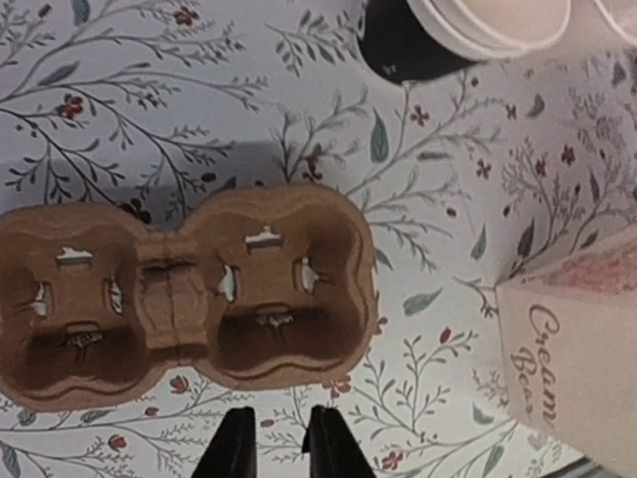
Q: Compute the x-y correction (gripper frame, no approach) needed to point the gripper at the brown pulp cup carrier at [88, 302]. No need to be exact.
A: Move the gripper 11 centimeters to the left and 8 centimeters down.
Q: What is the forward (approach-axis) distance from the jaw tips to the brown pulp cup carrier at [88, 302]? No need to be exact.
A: The brown pulp cup carrier at [88, 302]: 13 centimeters.
